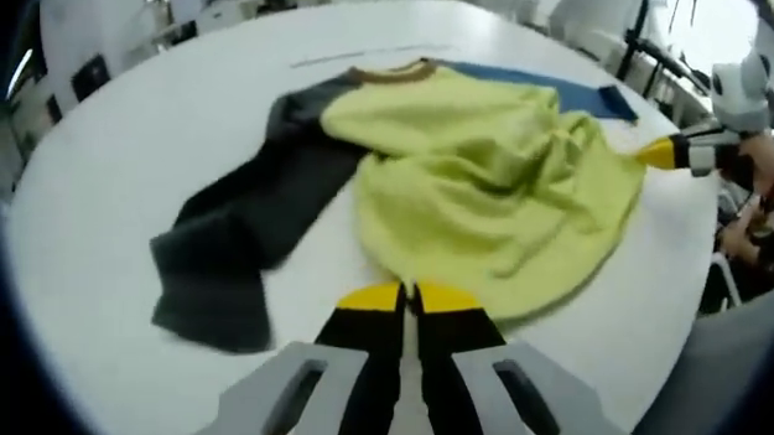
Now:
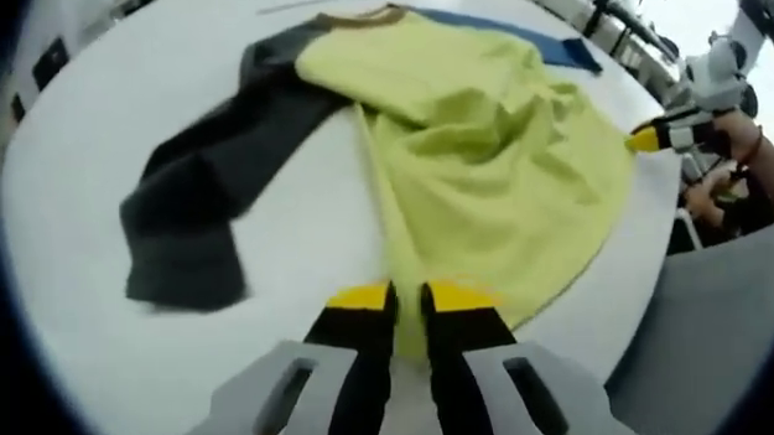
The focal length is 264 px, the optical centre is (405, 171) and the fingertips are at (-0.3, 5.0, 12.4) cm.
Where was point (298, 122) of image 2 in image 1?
[323, 180]
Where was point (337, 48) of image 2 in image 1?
[365, 104]
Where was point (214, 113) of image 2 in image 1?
[242, 166]
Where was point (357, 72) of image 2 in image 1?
[383, 127]
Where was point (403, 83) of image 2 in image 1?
[427, 136]
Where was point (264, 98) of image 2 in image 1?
[290, 152]
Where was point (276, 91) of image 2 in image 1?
[302, 145]
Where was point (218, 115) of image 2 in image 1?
[246, 169]
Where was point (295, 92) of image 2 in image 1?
[321, 147]
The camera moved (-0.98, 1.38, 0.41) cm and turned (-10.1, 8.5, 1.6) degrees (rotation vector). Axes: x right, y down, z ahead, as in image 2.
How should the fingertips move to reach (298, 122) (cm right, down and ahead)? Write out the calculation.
Same point in image 1: (323, 180)
Lens distortion: too large to triangulate
Depth by eye ≈ 18.4 cm
Right of the camera ≈ -8.1 cm
Down from the camera ≈ -3.7 cm
From the fingertips = (right, down, depth) - fingertips = (-8.1, -3.7, 18.4) - (-0.3, 5.0, 12.4) = (-7.8, -8.7, 6.0) cm
Would closing now pinch that exact spot? no
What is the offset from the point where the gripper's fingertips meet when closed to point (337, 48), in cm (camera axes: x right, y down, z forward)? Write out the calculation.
Same point in image 1: (365, 104)
Lens distortion: too large to triangulate
Depth by eye ≈ 22.4 cm
Right of the camera ≈ -6.4 cm
Down from the camera ≈ -11.5 cm
From the fingertips = (right, down, depth) - fingertips = (-6.4, -11.5, 22.4) - (-0.3, 5.0, 12.4) = (-6.1, -16.5, 10.0) cm
Would closing now pinch that exact spot? no
